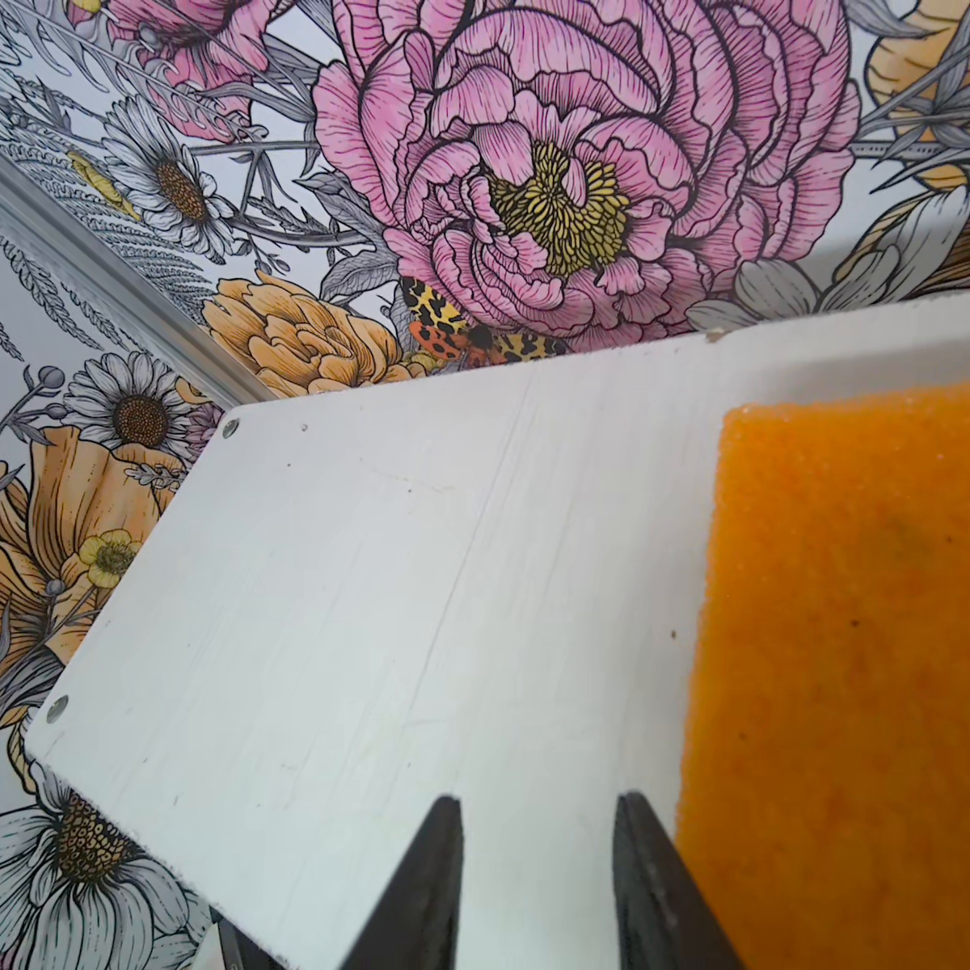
In distance from the camera, the top board seen at column 404, row 588 compared with the orange sponge seen at column 909, row 629 is farther.
from the camera's view, the orange sponge seen at column 909, row 629 is, relative to the top board seen at column 404, row 588, on the right.
best vertical move in the frame to get away from the orange sponge seen at column 909, row 629: down
